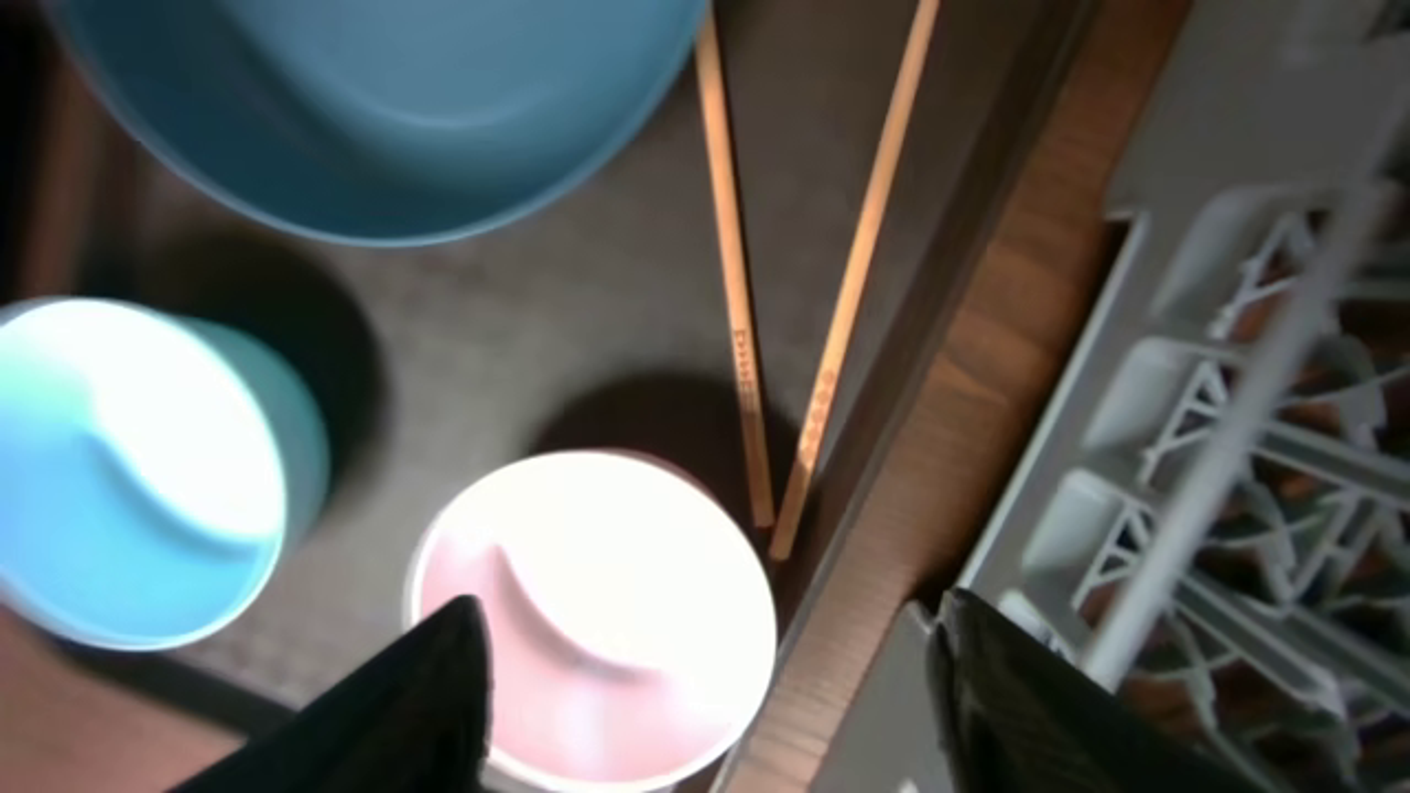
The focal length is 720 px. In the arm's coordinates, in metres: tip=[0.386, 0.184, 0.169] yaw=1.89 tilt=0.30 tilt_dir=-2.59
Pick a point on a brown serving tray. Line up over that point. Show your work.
Brown serving tray: at (525, 340)
Where the gripper would land: (734, 427)
Gap right in the image: about -0.077 m
Gap up in the image: about 0.031 m
Image right, in the arm's axes = (cos(yaw), sin(yaw)) = (cos(1.89), sin(1.89)) = (-0.314, 0.949)
Image up, in the arm's axes = (-sin(yaw), cos(yaw)) = (-0.949, -0.314)
Move = gap right * image right + gap up * image up = -0.077 * (-0.314, 0.949) + 0.031 * (-0.949, -0.314) = (-0.005, -0.083) m
Target = tip + move = (0.386, 0.184) + (-0.005, -0.083) = (0.381, 0.101) m
Length of the move = sqrt((-0.005)^2 + (-0.083)^2) = 0.083 m
Lined up to begin with (within 0.02 m)? 0.083 >= 0.02, so no
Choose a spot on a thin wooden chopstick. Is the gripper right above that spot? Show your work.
Thin wooden chopstick: at (789, 529)
Where the gripper would land: (734, 427)
Gap right in the image: about 0.021 m
Gap up in the image: about -0.038 m
Image right, in the arm's axes = (cos(yaw), sin(yaw)) = (cos(1.89), sin(1.89)) = (-0.314, 0.949)
Image up, in the arm's axes = (-sin(yaw), cos(yaw)) = (-0.949, -0.314)
Move = gap right * image right + gap up * image up = 0.021 * (-0.314, 0.949) + (-0.038) * (-0.949, -0.314) = (0.029, 0.032) m
Target = tip + move = (0.386, 0.184) + (0.029, 0.032) = (0.415, 0.216) m
Length of the move = sqrt(0.029^2 + 0.032^2) = 0.043 m
Lined up (within 0.02 m)? 0.043 >= 0.02, so no
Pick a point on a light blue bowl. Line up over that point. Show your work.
Light blue bowl: at (164, 448)
Where the gripper would land: (734, 427)
Gap right in the image: about -0.224 m
Gap up in the image: about -0.014 m
Image right, in the arm's axes = (cos(yaw), sin(yaw)) = (cos(1.89), sin(1.89)) = (-0.314, 0.949)
Image up, in the arm's axes = (-sin(yaw), cos(yaw)) = (-0.949, -0.314)
Move = gap right * image right + gap up * image up = -0.224 * (-0.314, 0.949) + (-0.014) * (-0.949, -0.314) = (0.084, -0.208) m
Target = tip + move = (0.386, 0.184) + (0.084, -0.208) = (0.470, -0.024) m
Length of the move = sqrt(0.084^2 + (-0.208)^2) = 0.224 m
Lined up to begin with (within 0.02 m)? 0.224 >= 0.02, so no
